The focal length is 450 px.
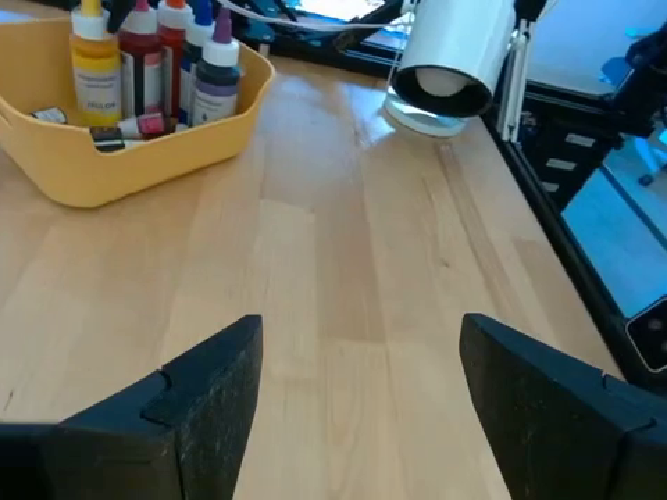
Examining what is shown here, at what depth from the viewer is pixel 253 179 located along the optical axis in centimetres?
38.7

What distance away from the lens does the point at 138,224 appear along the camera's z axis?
1.028 feet

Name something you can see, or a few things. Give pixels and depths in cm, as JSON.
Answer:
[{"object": "big white cylinder", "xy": [449, 57], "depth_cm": 44.1}]

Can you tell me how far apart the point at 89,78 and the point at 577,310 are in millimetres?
428

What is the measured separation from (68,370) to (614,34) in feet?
11.034

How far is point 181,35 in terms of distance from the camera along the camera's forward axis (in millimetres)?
360

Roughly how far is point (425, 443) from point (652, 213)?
2.515 m

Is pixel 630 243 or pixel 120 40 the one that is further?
pixel 630 243

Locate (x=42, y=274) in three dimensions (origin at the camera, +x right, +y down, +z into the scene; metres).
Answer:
(-0.177, 0.015, 0.261)

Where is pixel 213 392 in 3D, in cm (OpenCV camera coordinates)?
(-1.9, 2.3, 7.1)

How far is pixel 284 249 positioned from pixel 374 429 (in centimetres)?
14.5

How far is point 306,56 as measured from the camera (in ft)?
1.932

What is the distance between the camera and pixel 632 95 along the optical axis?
0.660m

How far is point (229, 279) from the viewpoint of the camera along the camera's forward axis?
0.987 ft

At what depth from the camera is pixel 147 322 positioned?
25.8 cm

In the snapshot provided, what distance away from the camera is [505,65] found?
571 mm

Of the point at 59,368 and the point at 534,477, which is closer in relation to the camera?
the point at 534,477

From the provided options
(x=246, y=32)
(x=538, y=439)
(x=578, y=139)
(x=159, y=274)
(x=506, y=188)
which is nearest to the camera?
(x=538, y=439)
